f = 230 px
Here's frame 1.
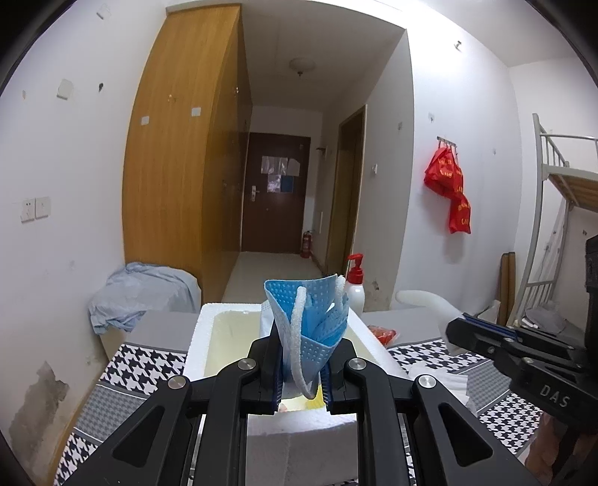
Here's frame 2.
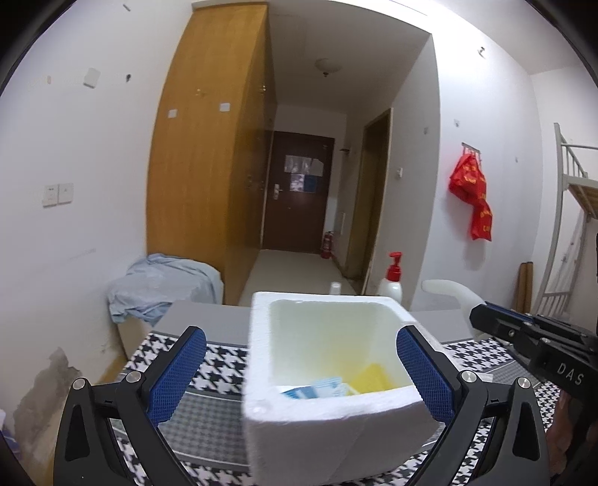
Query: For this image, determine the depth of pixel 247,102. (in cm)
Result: 124.0
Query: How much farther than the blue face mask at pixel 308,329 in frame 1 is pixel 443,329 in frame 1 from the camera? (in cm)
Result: 4.9
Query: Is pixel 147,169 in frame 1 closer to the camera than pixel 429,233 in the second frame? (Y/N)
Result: Y.
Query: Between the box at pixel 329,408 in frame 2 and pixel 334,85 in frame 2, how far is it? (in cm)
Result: 328.7
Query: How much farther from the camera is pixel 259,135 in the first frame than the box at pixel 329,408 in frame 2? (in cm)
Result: 326.5
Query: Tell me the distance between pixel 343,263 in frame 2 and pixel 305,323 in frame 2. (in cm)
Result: 296.0
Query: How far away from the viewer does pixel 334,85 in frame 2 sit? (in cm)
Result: 234.8
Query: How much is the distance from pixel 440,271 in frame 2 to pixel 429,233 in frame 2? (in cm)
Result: 29.8
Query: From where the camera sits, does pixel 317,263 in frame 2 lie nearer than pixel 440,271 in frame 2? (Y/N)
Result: N.
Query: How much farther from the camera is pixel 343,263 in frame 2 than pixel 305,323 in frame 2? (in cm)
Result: 290.1
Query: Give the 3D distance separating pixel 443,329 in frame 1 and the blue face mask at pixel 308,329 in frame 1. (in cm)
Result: 11.1
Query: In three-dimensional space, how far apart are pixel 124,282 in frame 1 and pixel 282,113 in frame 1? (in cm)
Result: 355.0
